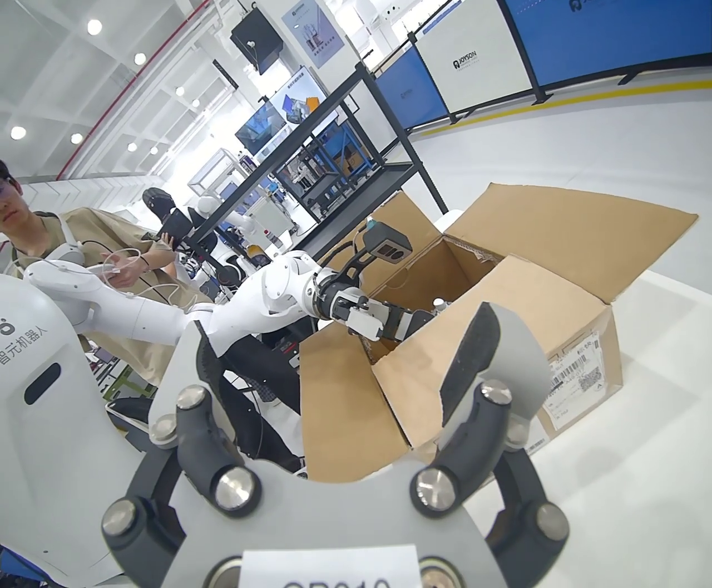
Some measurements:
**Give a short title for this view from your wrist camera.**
Robot arm reaching into a cardboard box

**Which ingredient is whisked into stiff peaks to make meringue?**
Egg whites

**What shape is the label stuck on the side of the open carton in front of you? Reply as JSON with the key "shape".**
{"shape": "rectangular"}

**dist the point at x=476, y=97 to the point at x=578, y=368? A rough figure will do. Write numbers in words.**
three thousand six hundred forty-two millimetres

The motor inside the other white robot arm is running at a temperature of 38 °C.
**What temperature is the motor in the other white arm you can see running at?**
The motor in that arm is running at 38 °C.

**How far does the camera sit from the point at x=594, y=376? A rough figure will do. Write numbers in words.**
two hundred seventy-five millimetres

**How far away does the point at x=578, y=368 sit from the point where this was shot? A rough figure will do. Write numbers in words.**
two hundred sixty-four millimetres

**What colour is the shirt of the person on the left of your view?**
The person's shirt is tan.

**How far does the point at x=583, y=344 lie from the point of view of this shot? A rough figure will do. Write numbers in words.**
two hundred forty-eight millimetres

